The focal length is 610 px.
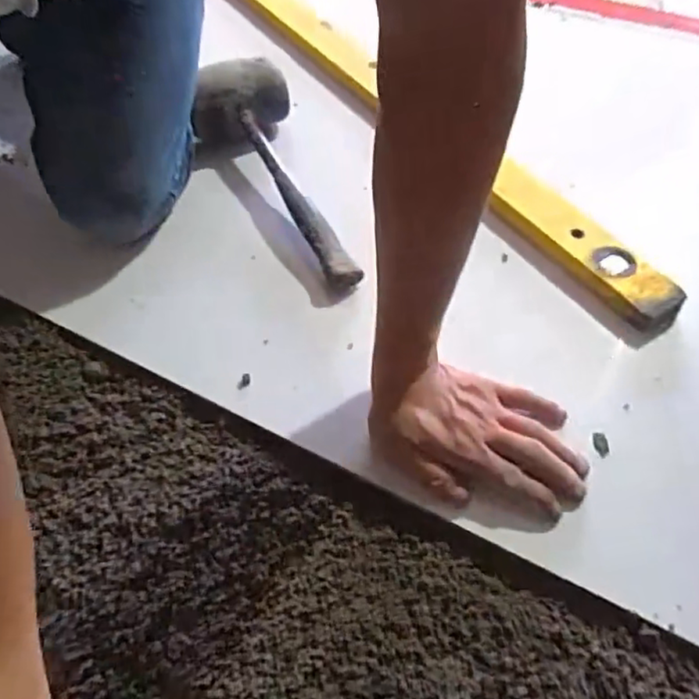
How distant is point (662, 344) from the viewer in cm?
54.7

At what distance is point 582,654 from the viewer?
392mm

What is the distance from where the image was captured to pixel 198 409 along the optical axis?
1.690 ft

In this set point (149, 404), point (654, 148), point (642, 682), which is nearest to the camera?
point (642, 682)

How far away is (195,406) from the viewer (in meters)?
0.517

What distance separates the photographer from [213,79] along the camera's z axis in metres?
0.659

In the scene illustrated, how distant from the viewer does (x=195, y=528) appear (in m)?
0.452

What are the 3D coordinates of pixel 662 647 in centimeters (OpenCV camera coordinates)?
(19.9, 18.9, 39.1)

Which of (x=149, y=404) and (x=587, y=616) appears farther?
(x=149, y=404)

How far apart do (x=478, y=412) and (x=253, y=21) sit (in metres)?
0.575

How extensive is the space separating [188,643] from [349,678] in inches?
4.30

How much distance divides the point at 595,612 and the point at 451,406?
0.544ft

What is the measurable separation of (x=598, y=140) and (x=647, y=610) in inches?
20.27

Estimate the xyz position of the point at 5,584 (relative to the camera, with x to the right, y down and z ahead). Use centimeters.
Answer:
(-9.5, 6.5, 16.8)

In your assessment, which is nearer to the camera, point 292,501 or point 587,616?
point 587,616

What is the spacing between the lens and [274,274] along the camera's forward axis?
596mm

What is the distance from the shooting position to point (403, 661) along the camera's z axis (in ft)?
1.296

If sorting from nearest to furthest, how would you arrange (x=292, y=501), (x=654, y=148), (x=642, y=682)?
(x=642, y=682)
(x=292, y=501)
(x=654, y=148)

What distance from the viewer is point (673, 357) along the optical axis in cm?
54.0

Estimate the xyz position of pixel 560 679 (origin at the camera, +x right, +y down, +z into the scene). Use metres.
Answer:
(0.132, 0.207, 0.384)

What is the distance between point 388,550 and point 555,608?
0.117m

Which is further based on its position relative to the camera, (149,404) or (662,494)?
(149,404)

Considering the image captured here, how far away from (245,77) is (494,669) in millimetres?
611
